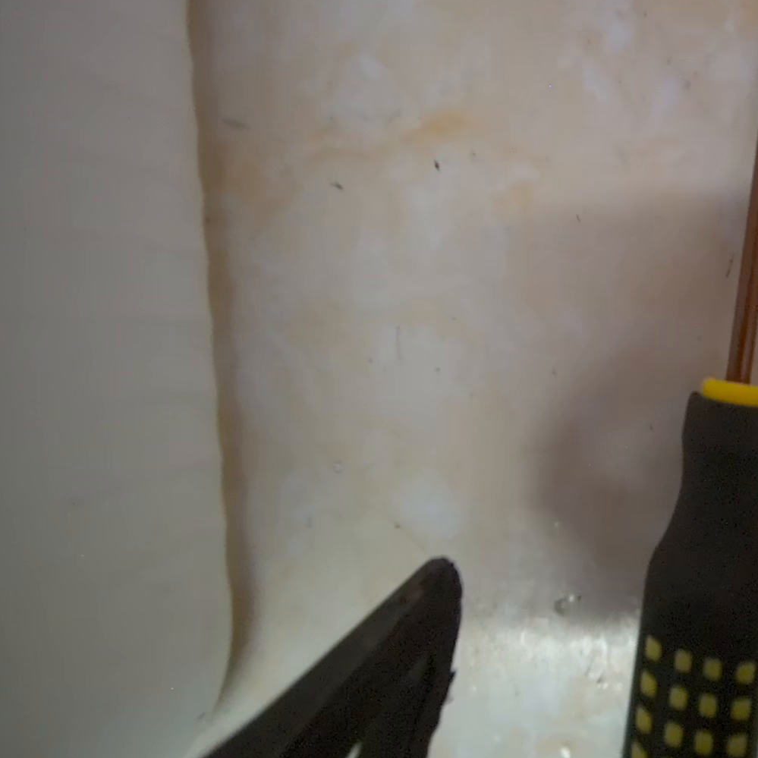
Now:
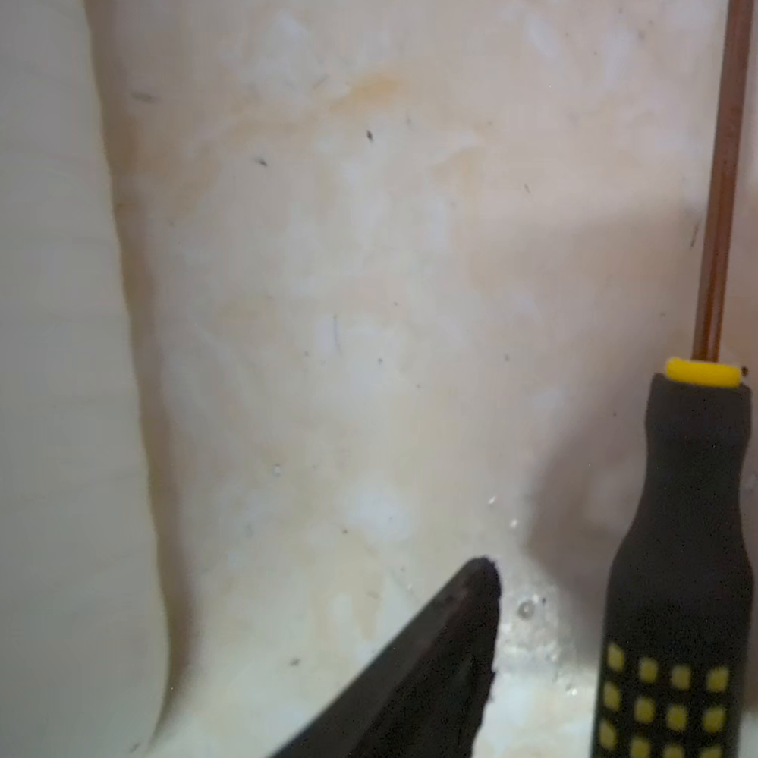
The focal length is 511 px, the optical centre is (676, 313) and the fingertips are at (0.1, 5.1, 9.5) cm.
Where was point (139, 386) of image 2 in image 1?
[217, 385]
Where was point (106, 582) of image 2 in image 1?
[177, 566]
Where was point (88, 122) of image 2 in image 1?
[187, 146]
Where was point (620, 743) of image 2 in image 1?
[655, 727]
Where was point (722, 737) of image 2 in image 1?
[748, 726]
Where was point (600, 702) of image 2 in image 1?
[636, 690]
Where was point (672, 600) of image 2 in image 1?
[704, 600]
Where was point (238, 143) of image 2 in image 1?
[317, 167]
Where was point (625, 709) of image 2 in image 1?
[660, 696]
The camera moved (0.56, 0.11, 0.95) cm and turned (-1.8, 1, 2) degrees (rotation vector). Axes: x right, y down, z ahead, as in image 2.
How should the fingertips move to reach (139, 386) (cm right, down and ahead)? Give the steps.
In image 1: (217, 385)
Lens distortion: small
Without the rotation = (217, 385) rotated by (1.8, -1, -2) degrees = (205, 386)
Disparity in x = 205 - 139 = 66 px
Pixels from centre = 205 - 676 = -471 px
Depth = (focal length × move right - pixels from centre × move ahead) / disparity = (511 × 0.56 - (-471) × 0.95) / 66 = (286.16 - (-447.45)) / 66 = 733.61 / 66 = 11.1 cm
Right of the camera = (x - centre x) × depth / focal length = (139 - 676) × 11.1 / 511 = -11.7 cm
Down from the camera = (y - centre y) × depth / focal length = (386 - 313) × 11.1 / 511 = 1.6 cm
From the fingertips = (right, down, depth) - fingertips = (-11.7, 1.6, 11.1) - (0.1, 5.1, 9.5) = (-11.8, -3.5, 1.6) cm
Between the fingers? no
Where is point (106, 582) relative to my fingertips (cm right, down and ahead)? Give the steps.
In image 1: (177, 566)
Lens distortion: small
Without the rotation = (177, 566) rotated by (1.8, -1, -2) degrees = (176, 568)
Disparity in x = 176 - 106 = 70 px
Pixels from centre = 176 - 676 = -500 px
Depth = (focal length × move right - pixels from centre × move ahead) / disparity = (511 × 0.56 - (-500) × 0.95) / 70 = (286.16 - (-475)) / 70 = 761.16 / 70 = 10.9 cm
Right of the camera ≈ -12.2 cm
Down from the camera ≈ 5.4 cm
From the fingertips = (right, down, depth) - fingertips = (-12.2, 5.4, 10.9) - (0.1, 5.1, 9.5) = (-12.3, 0.3, 1.4) cm
Between the fingers? no
